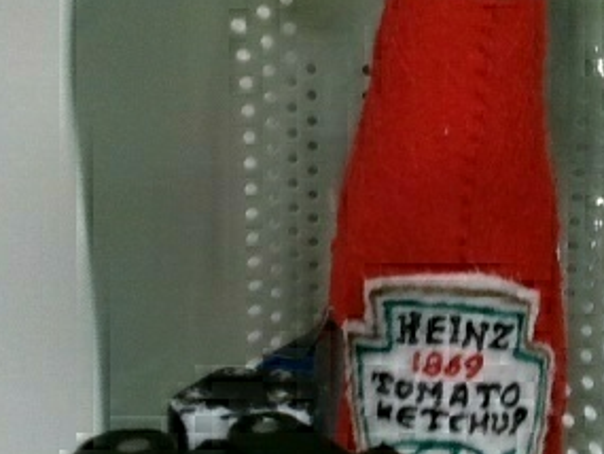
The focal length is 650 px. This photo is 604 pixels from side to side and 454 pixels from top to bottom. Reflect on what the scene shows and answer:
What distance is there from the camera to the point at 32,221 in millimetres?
206

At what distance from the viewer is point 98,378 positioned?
7.82 inches

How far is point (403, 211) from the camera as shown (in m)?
0.161

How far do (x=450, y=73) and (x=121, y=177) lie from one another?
0.341ft

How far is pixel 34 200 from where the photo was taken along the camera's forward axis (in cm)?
20.6

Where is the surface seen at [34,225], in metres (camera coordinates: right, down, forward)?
(-0.079, 0.000, 0.206)

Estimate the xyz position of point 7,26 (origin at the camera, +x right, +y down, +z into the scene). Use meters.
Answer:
(-0.089, -0.061, 0.210)

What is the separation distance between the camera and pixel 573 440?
19.3cm

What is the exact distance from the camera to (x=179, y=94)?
0.660 ft

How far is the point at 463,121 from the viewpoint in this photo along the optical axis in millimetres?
157

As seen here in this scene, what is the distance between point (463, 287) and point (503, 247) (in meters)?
0.014

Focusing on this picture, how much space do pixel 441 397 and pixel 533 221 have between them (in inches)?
1.97

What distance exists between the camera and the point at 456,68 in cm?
15.8

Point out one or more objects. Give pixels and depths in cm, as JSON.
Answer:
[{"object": "ketchup", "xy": [448, 206], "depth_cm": 15.8}]

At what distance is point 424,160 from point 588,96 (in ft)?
0.223
